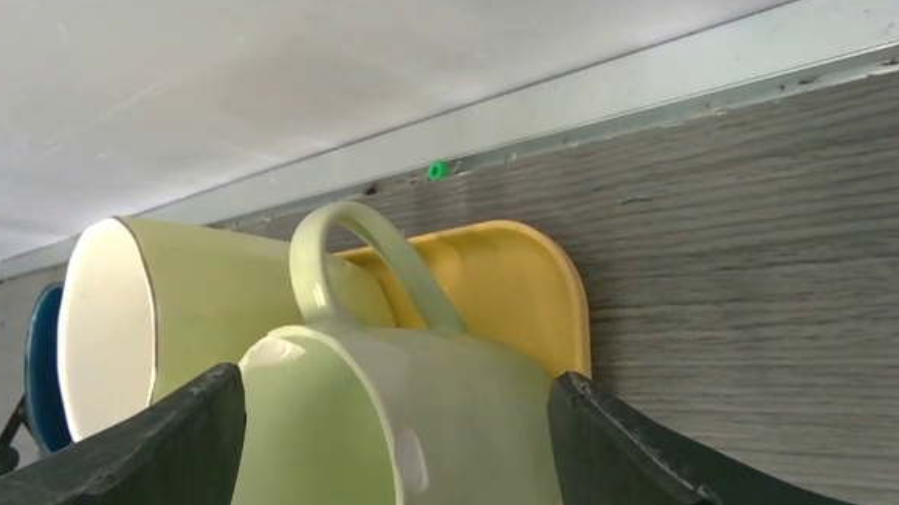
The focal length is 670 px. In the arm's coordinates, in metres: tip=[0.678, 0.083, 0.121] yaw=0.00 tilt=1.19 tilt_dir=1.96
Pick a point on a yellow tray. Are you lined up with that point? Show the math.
Yellow tray: pixel (506, 273)
Going straight down, the gripper lands at: (599, 389)
Error right in the picture ≈ -0.032 m
Error up in the picture ≈ 0.042 m
Picture right, in the arm's axes = (cos(yaw), sin(yaw)) = (cos(0.00), sin(0.00)) = (1.000, 0.000)
Picture up, in the arm's axes = (-sin(yaw), cos(yaw)) = (0.000, 1.000)
Move = error right × picture right + error up × picture up = -0.032 × (1.000, 0.000) + 0.042 × (0.000, 1.000) = (-0.032, 0.042) m
Target = tip + move = (0.678, 0.083) + (-0.032, 0.042) = (0.646, 0.125) m
Distance to move = √((-0.032)² + 0.042²) = 0.053 m
Lined up (within 0.02 m)? 0.053 ≥ 0.02, so no
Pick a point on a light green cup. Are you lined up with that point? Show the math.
Light green cup: pixel (177, 293)
Going straight down, the gripper lands at: (599, 389)
Error right in the picture ≈ -0.082 m
Error up in the picture ≈ 0.028 m
Picture right, in the arm's axes = (cos(yaw), sin(yaw)) = (cos(0.00), sin(0.00)) = (1.000, 0.000)
Picture up, in the arm's axes = (-sin(yaw), cos(yaw)) = (0.000, 1.000)
Move = error right × picture right + error up × picture up = -0.082 × (1.000, 0.000) + 0.028 × (0.000, 1.000) = (-0.082, 0.028) m
Target = tip + move = (0.678, 0.083) + (-0.082, 0.028) = (0.596, 0.111) m
Distance to move = √((-0.082)² + 0.028²) = 0.087 m
Lined up (within 0.02 m)? 0.087 ≥ 0.02, so no
